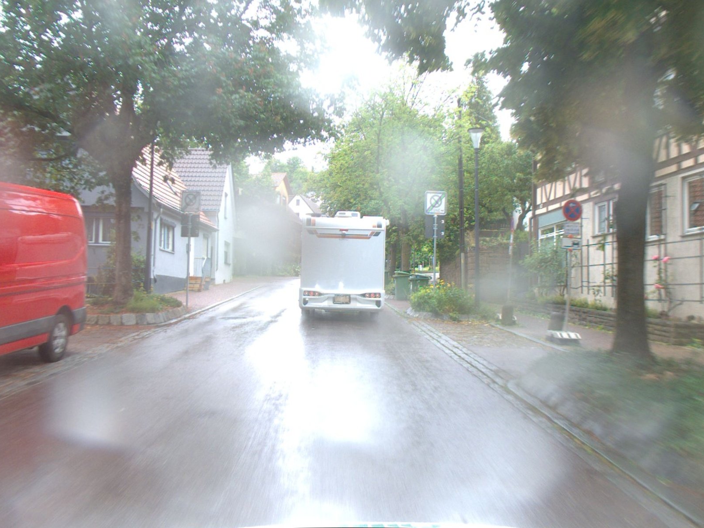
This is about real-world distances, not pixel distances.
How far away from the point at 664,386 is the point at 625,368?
3.67 feet

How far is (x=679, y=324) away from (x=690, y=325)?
21 cm

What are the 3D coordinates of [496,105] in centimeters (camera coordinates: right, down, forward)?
(215, -223, 1052)

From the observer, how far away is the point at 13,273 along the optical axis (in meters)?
9.02

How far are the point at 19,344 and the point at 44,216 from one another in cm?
177

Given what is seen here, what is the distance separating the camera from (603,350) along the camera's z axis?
366 inches

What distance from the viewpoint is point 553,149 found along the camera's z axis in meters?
11.4

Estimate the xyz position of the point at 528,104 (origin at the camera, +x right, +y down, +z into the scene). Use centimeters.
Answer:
(279, -240, 1124)

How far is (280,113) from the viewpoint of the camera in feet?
51.8

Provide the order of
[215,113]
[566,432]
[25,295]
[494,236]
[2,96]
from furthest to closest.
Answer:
[494,236], [2,96], [215,113], [25,295], [566,432]

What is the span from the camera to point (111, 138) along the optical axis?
1660 centimetres

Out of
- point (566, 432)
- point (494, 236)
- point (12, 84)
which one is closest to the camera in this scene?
point (566, 432)

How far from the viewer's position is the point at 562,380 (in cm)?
797

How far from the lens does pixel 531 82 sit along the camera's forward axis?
11.6m

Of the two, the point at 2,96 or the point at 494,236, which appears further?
the point at 494,236

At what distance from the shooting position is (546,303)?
66.5 feet

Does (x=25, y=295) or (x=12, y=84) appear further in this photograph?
(x=12, y=84)

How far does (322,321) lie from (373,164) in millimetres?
15516

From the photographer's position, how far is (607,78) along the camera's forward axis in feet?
31.4

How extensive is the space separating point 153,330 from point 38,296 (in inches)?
221

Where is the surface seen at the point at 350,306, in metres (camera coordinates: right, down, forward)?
(-0.03, 1.05, 18.13)

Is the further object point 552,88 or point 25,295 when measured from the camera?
point 552,88

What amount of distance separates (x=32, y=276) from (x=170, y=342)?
13.4 feet
